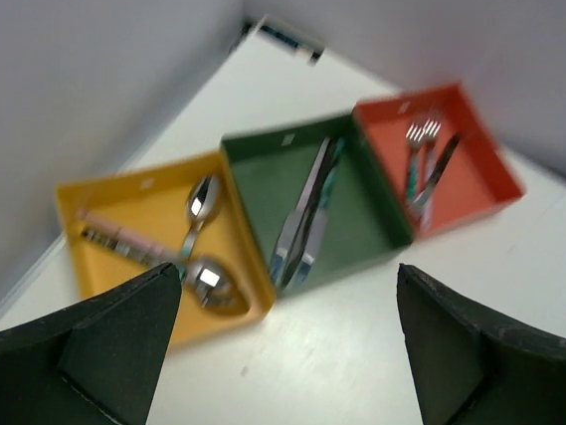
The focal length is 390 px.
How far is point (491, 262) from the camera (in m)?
0.545
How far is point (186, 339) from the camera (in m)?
0.391
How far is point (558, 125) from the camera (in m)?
0.579
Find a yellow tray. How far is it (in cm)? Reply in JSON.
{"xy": [143, 200], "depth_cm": 48.0}
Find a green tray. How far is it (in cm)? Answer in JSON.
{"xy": [272, 162], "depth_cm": 53.8}
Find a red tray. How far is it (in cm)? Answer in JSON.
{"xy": [477, 185], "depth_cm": 58.8}
